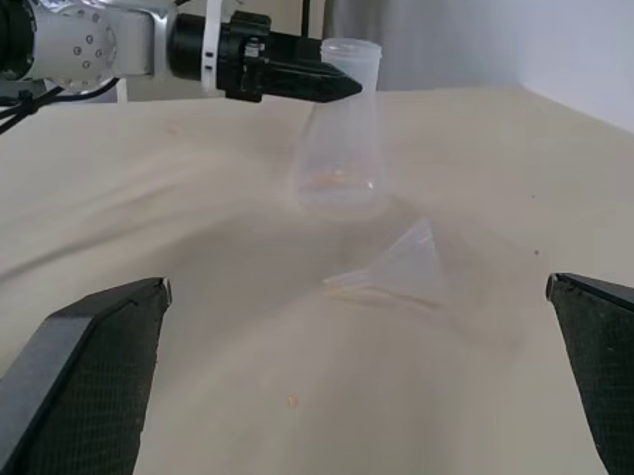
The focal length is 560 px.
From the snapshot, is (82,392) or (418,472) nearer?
(82,392)

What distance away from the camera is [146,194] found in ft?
1.528

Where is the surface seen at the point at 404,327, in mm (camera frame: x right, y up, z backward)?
(52, -54, -331)

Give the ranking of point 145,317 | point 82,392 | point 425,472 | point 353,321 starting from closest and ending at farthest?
point 82,392
point 145,317
point 425,472
point 353,321

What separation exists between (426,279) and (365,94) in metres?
0.149

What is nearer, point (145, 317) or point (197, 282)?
point (145, 317)

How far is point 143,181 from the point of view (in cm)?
48.7

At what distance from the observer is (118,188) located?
471 millimetres

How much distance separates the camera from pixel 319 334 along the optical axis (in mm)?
323

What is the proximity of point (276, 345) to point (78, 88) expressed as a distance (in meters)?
0.222

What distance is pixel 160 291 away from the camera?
0.337 feet

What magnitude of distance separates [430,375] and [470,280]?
104mm

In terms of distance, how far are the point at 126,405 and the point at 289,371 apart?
218 millimetres

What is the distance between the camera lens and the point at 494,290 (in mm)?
369

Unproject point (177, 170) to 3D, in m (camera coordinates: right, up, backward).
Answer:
(-0.126, 0.061, -0.511)

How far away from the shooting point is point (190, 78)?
0.413 meters

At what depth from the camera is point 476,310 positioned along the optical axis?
13.71 inches
